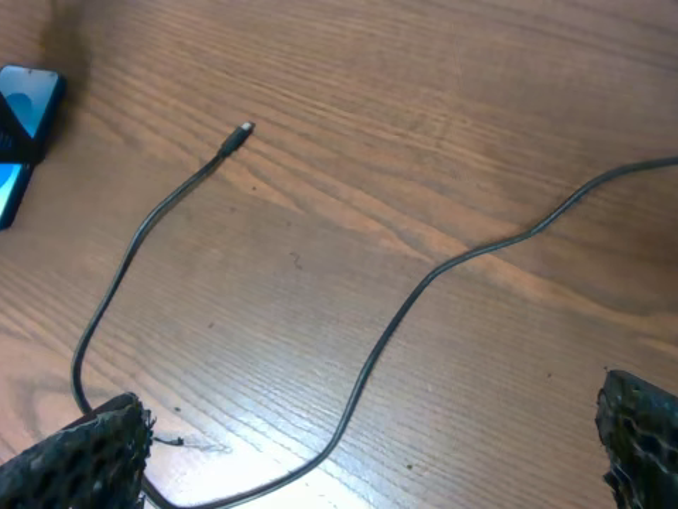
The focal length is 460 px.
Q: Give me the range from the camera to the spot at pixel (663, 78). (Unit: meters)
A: I'd say 0.311 m.
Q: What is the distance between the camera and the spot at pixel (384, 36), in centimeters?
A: Looks like 36.9 cm.
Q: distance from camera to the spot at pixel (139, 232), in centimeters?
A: Estimated at 38.0 cm.
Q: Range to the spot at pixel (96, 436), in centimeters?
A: Around 7.9 cm.
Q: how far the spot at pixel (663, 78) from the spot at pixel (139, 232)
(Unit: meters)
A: 0.412 m
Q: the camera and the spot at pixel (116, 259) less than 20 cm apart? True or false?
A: False.
